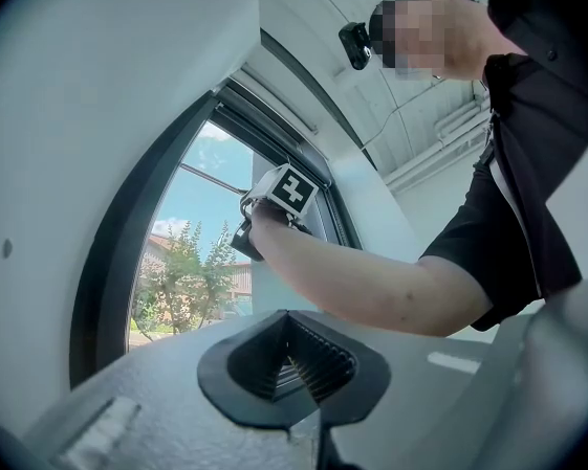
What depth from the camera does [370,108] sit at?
1342 millimetres

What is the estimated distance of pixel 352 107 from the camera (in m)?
1.324

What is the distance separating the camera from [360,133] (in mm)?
1403

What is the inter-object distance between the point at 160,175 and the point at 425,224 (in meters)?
2.494

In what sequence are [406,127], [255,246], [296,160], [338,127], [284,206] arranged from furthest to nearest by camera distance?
[406,127], [338,127], [296,160], [255,246], [284,206]

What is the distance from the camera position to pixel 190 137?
26.8 cm

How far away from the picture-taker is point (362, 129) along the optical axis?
1.365m

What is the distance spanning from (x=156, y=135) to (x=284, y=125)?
1170 mm

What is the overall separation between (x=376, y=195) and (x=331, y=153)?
0.497 metres

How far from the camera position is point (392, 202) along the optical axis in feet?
2.140

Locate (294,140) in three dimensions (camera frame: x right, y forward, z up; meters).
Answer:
(0.006, 1.218, 0.799)

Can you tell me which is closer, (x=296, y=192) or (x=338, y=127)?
(x=296, y=192)

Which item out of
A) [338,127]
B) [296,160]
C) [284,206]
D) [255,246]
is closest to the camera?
[284,206]

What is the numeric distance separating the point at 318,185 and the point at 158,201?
28.81 inches

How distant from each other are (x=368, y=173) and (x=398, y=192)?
1.717 m

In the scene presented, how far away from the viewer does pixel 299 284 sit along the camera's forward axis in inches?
7.52

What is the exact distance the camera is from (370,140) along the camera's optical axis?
4.881 feet

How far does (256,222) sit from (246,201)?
4.5cm

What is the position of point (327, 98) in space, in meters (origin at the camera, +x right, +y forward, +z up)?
(0.303, 1.109, 1.183)

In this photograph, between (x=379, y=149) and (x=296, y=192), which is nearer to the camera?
(x=296, y=192)

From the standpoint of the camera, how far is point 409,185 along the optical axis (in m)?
1.940

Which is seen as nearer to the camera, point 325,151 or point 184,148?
point 184,148

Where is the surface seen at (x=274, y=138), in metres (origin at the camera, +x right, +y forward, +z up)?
(-0.078, 0.583, 0.395)
